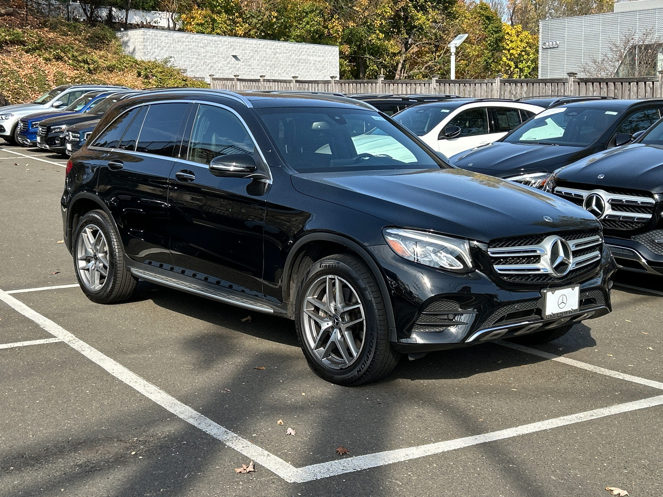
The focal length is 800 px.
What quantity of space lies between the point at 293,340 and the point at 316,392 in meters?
1.13

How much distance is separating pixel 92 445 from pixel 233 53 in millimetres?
43127

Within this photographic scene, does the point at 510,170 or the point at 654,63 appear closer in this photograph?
the point at 510,170

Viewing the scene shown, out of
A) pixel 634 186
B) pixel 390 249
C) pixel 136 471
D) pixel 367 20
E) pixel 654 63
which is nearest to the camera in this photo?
pixel 136 471

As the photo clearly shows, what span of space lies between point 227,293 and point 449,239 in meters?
1.83

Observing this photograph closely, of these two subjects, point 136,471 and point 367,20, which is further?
point 367,20

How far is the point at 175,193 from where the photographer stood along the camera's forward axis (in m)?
6.02

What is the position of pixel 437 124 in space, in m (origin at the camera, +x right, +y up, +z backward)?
(1.84, 2.15, -13.80)

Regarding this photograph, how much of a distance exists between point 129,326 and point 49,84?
107ft

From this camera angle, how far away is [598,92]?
20.6m

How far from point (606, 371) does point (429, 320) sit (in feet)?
4.95

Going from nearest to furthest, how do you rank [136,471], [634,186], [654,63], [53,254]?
1. [136,471]
2. [634,186]
3. [53,254]
4. [654,63]

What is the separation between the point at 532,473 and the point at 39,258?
6.72 meters

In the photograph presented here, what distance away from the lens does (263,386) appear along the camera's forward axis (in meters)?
4.91

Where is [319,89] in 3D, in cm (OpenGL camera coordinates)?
(-47, 614, -3066)

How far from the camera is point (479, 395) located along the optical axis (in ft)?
15.7

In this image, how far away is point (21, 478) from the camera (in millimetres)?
3662

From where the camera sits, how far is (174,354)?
18.2 ft

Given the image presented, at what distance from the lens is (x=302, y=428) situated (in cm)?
425

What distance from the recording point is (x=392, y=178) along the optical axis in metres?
5.43

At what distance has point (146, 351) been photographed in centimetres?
559

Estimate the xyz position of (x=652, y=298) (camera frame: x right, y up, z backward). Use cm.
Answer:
(297, -47, -736)

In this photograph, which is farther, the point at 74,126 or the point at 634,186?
the point at 74,126
